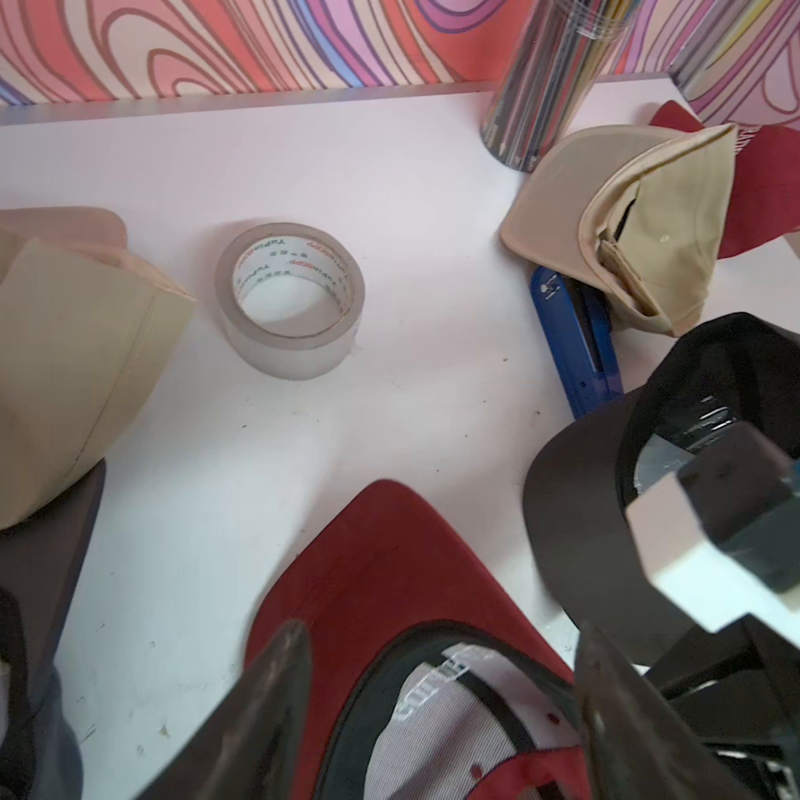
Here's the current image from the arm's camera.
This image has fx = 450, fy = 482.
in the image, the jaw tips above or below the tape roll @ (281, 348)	below
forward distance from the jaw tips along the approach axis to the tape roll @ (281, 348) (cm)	21
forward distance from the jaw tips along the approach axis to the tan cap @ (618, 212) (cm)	39
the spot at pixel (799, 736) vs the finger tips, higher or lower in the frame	lower
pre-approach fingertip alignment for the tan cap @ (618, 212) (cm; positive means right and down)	+17, -4
